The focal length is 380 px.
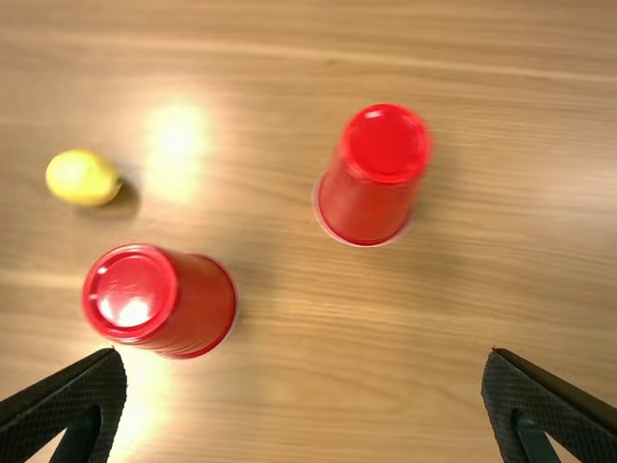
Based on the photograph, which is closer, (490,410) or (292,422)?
(490,410)

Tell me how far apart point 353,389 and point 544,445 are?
0.858ft

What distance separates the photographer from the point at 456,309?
13.39 inches

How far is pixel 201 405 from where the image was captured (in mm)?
323

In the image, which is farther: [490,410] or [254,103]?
[254,103]

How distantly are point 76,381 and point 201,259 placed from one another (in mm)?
247

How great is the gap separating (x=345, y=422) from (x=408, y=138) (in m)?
0.24

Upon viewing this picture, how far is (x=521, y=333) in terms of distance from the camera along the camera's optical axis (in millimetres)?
333

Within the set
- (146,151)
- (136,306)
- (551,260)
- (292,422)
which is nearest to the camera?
(136,306)

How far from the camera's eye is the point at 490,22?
420 mm

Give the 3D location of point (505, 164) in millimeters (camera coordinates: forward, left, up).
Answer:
(376, -206, 70)

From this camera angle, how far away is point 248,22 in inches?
16.80

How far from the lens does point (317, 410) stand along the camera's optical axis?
0.32 m

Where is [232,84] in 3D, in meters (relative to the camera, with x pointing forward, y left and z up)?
(0.406, 0.076, 0.162)

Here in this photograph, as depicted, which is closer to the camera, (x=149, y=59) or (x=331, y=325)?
(x=331, y=325)

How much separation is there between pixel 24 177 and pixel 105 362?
1.286 ft

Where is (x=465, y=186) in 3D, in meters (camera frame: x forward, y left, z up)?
(0.371, -0.162, 0.046)

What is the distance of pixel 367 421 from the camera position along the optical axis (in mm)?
318

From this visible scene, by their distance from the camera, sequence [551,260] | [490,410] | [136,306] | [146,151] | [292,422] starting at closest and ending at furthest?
1. [490,410]
2. [136,306]
3. [292,422]
4. [551,260]
5. [146,151]

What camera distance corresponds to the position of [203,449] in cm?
31.4

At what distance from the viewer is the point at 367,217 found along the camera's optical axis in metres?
0.31

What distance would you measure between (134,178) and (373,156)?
0.825 feet

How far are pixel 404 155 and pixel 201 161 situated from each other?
0.21 meters
